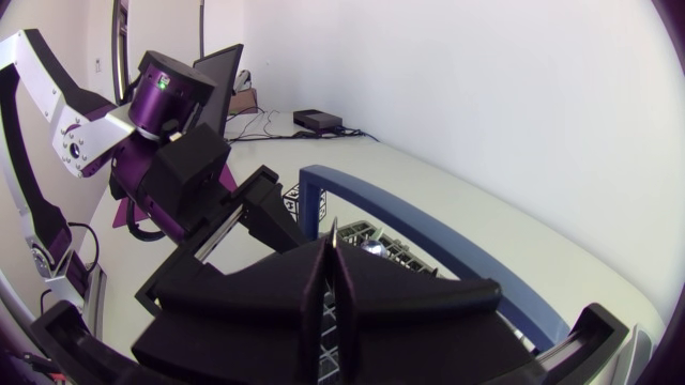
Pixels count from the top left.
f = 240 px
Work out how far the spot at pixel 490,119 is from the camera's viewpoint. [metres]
roughly 0.524 m

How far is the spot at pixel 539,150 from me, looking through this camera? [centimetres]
roughly 42.5 cm

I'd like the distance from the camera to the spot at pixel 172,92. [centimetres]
roughly 14.2 cm

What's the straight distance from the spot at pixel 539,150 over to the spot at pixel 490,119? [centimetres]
roughly 15.8 cm

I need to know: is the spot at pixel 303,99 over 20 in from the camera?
yep

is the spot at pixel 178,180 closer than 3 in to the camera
nope

